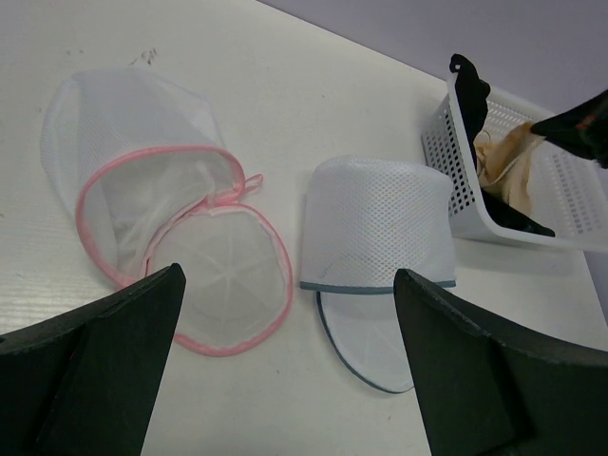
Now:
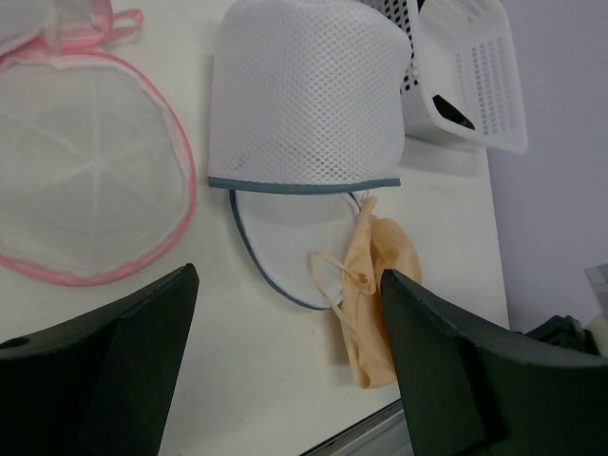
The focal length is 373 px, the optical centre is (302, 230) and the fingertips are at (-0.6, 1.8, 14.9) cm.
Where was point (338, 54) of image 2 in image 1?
[387, 195]
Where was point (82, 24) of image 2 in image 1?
[227, 188]
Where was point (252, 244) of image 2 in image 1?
[331, 333]
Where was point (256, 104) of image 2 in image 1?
[332, 230]
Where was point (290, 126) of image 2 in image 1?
[355, 245]
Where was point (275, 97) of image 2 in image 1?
[344, 225]
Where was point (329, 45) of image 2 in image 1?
[380, 189]
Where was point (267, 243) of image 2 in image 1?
[344, 332]
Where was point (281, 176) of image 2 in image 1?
[350, 281]
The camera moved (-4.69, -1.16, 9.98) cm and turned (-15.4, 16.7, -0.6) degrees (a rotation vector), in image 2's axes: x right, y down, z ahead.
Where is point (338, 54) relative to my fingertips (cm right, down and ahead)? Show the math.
Match in image 1: (387, 195)
Lens distortion: small
Without the rotation = (387, 195) rotated by (15.4, -16.7, 0.6) degrees = (279, 90)
Parallax in x = 279 - 338 = -59 px
Pixels from centre = 279 - 302 = -23 px
Depth = (focal length * move right - pixels from centre * move ahead) / parallax = (373 * (-4.69) - (-23) * 9.98) / (-59) = (-1749.37 - (-229.54)) / (-59) = -1519.83 / (-59) = 25.8 cm
Right of the camera = (x - centre x) * depth / focal length = (338 - 302) * 25.8 / 373 = 2.5 cm
Down from the camera = (y - centre y) * depth / focal length = (54 - 230) * 25.8 / 373 = -12.2 cm
From the fingertips = (right, down, depth) - fingertips = (2.5, -12.2, 25.8) - (-0.6, 1.8, 14.9) = (3.1, -14.0, 10.9) cm
If I closed now, would that point be between the fingertips? no
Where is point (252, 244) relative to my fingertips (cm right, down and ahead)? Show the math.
Match in image 1: (331, 333)
Lens distortion: small
Without the rotation = (331, 333) rotated by (15.4, -16.7, 0.6) degrees = (221, 230)
Parallax in x = 221 - 252 = -31 px
Pixels from centre = 221 - 302 = -81 px
Depth = (focal length * move right - pixels from centre * move ahead) / parallax = (373 * (-4.69) - (-81) * 9.98) / (-31) = (-1749.37 - (-808.38)) / (-31) = -940.99 / (-31) = 30.4 cm
Right of the camera = (x - centre x) * depth / focal length = (252 - 302) * 30.4 / 373 = -4.1 cm
Down from the camera = (y - centre y) * depth / focal length = (244 - 230) * 30.4 / 373 = 1.1 cm
From the fingertips = (right, down, depth) - fingertips = (-4.1, 1.1, 30.4) - (-0.6, 1.8, 14.9) = (-3.5, -0.7, 15.5) cm
If I closed now, would that point be between the fingertips? no
